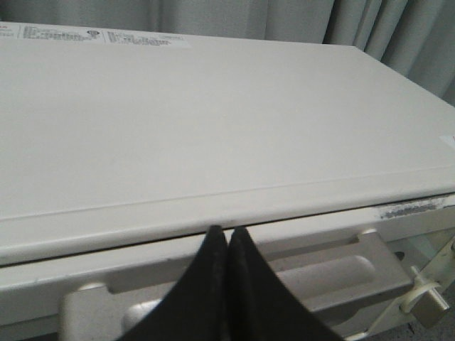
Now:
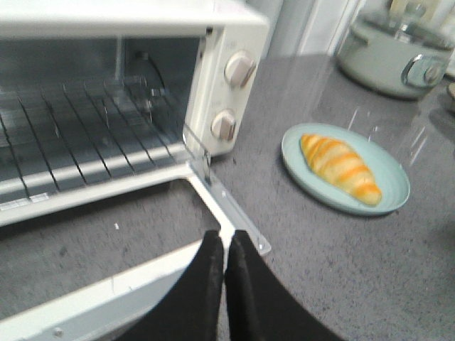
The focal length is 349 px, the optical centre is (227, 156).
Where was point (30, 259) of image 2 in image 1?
out of view
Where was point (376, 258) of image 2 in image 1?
out of view
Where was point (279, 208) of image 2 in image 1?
out of view
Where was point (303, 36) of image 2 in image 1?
out of view
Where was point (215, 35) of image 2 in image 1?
out of view
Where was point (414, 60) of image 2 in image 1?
out of view
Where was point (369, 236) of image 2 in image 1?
out of view
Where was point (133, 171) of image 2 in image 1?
out of view
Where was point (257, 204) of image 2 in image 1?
out of view
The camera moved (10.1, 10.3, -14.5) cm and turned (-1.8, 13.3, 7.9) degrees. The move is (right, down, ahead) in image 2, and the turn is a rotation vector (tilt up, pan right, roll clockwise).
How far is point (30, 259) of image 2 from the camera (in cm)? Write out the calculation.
Match in image 1: out of view, so can't triangulate
Estimated depth ≈ 32.5 cm
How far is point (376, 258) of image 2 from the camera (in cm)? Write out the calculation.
Match in image 1: out of view, so can't triangulate
Estimated depth ≈ 43.0 cm
